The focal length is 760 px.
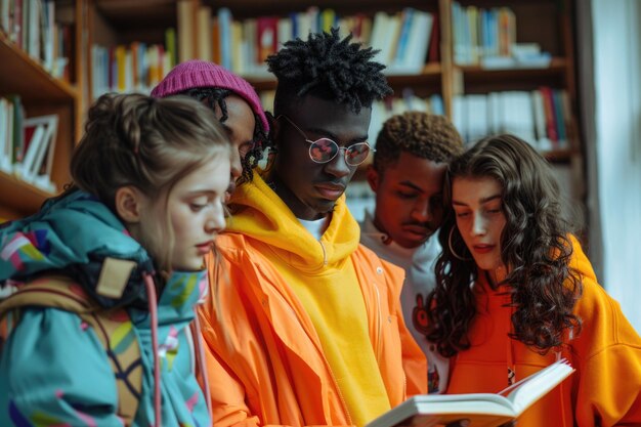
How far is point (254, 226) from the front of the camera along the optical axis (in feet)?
4.77

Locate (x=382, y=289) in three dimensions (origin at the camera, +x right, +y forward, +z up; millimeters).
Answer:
(130, 1597, -159)

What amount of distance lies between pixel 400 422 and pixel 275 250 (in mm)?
516

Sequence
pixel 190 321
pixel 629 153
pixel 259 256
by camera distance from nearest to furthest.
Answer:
pixel 190 321 → pixel 259 256 → pixel 629 153

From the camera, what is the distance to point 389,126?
2.13m

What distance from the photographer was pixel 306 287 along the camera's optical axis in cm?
147

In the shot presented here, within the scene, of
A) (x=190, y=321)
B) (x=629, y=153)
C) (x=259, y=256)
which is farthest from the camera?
(x=629, y=153)

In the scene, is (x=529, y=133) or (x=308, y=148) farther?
(x=529, y=133)

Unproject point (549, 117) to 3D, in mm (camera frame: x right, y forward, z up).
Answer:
(1015, 3379, 427)

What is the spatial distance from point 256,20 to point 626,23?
1608 millimetres

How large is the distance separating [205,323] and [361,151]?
17.8 inches

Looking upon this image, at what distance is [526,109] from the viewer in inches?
134

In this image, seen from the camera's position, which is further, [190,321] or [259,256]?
[259,256]

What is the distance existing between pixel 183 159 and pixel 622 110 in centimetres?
260

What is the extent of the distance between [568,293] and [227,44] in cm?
230

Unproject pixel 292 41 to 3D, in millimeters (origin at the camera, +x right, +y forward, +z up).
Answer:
(-58, 1580, 357)

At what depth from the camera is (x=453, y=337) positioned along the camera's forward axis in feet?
5.83

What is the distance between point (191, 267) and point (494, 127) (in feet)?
8.43

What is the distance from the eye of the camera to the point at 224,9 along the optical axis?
355 centimetres

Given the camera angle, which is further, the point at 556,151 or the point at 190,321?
the point at 556,151

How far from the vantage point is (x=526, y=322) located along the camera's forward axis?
5.18ft

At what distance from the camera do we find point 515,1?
3.62 m

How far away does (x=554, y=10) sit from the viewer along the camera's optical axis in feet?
11.8
